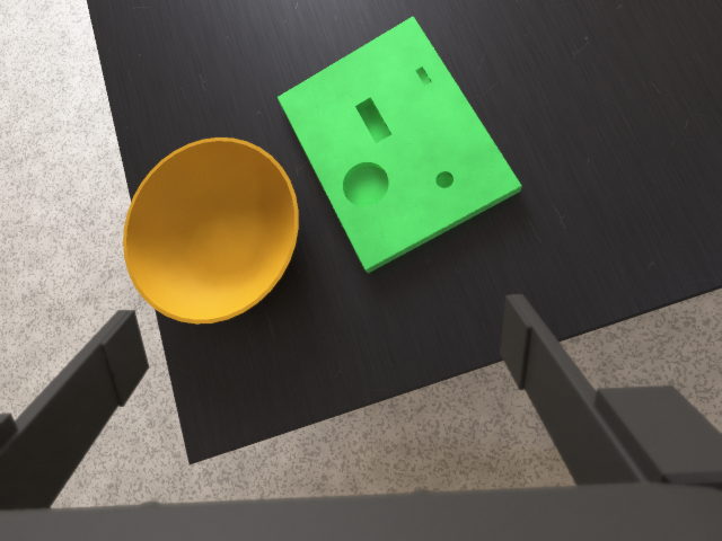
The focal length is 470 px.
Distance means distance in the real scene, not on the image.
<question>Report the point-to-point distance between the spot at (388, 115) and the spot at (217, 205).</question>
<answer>6.3 inches</answer>
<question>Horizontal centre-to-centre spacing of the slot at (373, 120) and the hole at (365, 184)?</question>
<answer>2.1 inches</answer>
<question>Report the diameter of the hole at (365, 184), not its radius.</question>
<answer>1.4 inches</answer>
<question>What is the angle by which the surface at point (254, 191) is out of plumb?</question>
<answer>60°</answer>
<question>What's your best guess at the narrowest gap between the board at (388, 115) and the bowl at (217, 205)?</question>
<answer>1.0 inches</answer>
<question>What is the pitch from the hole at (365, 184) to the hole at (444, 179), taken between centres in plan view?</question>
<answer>2.4 inches</answer>
